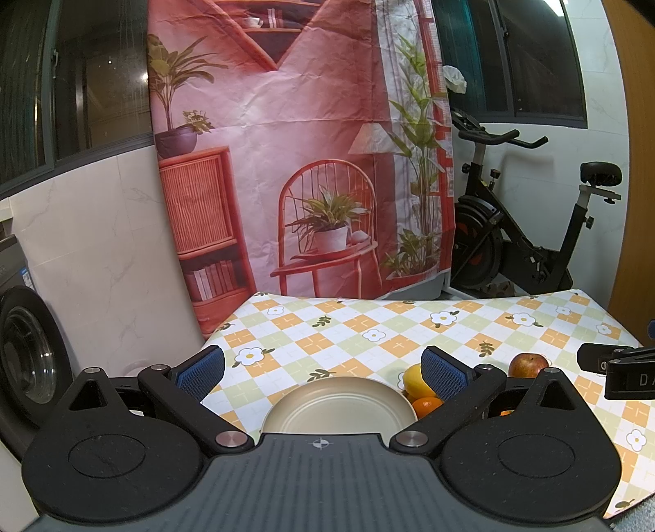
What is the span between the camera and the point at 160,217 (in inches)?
41.30

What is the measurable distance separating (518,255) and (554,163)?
0.541 m

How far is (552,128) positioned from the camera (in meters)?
1.084

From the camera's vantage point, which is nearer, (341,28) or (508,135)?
(341,28)

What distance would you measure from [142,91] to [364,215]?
42.83 inches

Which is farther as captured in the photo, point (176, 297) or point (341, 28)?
point (176, 297)

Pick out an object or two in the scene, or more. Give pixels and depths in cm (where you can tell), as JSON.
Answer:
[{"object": "apple", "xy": [528, 366], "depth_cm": 34.9}, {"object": "washing machine", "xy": [25, 360]}, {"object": "lemon", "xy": [411, 378], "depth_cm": 39.9}, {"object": "plate", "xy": [339, 409], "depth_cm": 40.7}]

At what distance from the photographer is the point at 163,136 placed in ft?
2.380

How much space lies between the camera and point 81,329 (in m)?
0.977

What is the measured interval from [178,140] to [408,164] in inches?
35.57

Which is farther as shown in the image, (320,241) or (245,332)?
(320,241)

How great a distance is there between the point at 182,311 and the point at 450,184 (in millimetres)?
1364

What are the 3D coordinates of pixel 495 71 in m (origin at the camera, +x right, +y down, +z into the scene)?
(1.074, -1.258, 1.343)

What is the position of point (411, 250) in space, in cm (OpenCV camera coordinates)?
(40.8, -11.8, 134.9)

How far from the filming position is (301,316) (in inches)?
26.86

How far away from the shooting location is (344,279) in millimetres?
1200

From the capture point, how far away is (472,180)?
1370 millimetres

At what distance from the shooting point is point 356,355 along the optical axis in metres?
0.529
